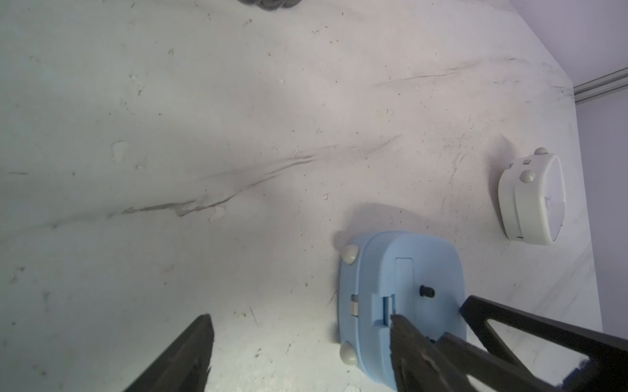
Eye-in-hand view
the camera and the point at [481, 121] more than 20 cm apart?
Yep.
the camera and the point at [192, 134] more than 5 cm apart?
Yep.
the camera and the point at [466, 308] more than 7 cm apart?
Yep.
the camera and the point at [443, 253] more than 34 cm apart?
Nope.
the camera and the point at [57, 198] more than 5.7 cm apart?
Yep.
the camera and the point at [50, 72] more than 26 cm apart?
Nope.
